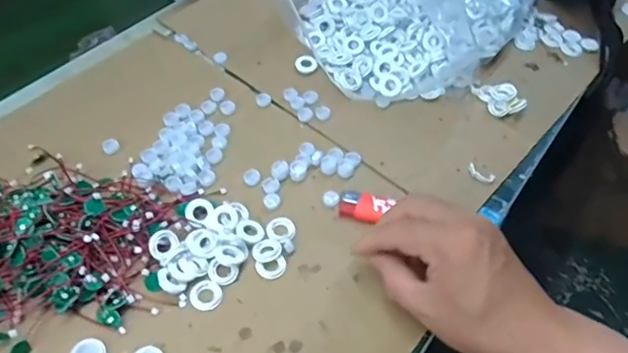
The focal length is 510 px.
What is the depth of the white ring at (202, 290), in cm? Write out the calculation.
Edges: (188, 295), (222, 295)
Actual size ≈ 2.5 cm
Size in pixels = 222 - 188 = 34 px
Depth = focal length × actual size / size in pixels = 510 × 2.5 / 34 = 37.5 cm
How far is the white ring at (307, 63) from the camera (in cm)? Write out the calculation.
Edges: (294, 64), (317, 64)
Actual size ≈ 2.5 cm
Size in pixels = 317 - 294 = 23 px
Depth = focal length × actual size / size in pixels = 510 × 2.5 / 23 = 55.4 cm
